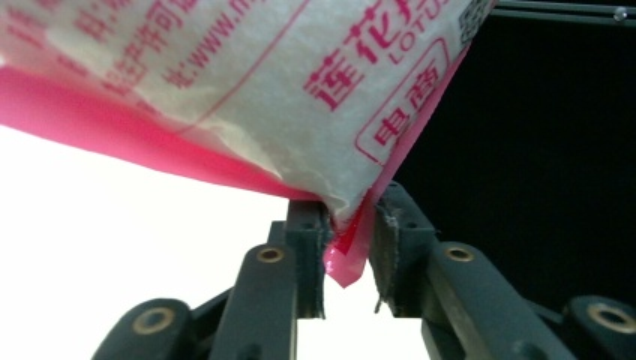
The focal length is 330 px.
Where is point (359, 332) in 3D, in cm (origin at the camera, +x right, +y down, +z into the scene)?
(2.5, 9.4, 20.0)

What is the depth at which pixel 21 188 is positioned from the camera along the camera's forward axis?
9.62 inches

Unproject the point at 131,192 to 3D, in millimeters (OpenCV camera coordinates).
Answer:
(-162, 11, 280)

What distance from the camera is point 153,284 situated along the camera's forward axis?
0.193 metres

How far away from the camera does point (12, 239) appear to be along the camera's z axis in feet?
0.642

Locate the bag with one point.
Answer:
(248,96)

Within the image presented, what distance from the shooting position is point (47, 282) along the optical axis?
0.571 feet

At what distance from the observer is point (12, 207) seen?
222mm

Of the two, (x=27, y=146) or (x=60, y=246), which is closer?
(x=60, y=246)

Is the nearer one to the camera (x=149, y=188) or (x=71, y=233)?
(x=71, y=233)

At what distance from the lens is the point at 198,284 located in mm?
203

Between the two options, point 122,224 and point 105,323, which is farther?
point 122,224

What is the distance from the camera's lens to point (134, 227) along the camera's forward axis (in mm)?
238

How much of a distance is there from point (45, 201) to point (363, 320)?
0.243 metres

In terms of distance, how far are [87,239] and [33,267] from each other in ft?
0.113

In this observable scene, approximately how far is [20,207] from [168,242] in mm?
103

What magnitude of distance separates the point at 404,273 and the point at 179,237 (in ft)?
0.678

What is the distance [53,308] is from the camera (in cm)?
16.1
